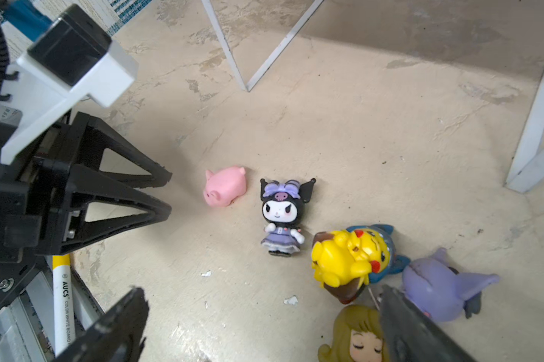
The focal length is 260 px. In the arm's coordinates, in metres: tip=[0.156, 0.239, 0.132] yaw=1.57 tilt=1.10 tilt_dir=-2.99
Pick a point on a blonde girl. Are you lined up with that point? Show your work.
Blonde girl: at (357, 345)
Spot straight below the gripper: (307, 329)
Gap right in the picture ≈ 0.033 m
Gap up in the picture ≈ -0.010 m
Picture right, in the arm's axes = (cos(yaw), sin(yaw)) = (cos(1.57), sin(1.57)) = (0.001, 1.000)
Picture up, in the arm's axes = (-sin(yaw), cos(yaw)) = (-1.000, 0.001)
Move = gap right × picture right + gap up × picture up = 0.033 × (0.001, 1.000) + (-0.010) × (-1.000, 0.001) = (0.010, 0.033) m
Goal = tip + move = (0.156, 0.239) + (0.010, 0.033) = (0.166, 0.272) m
Length of the move = √(0.010² + 0.033²) = 0.034 m
Lined up (within 0.02 m)? 0.034 ≥ 0.02, so no
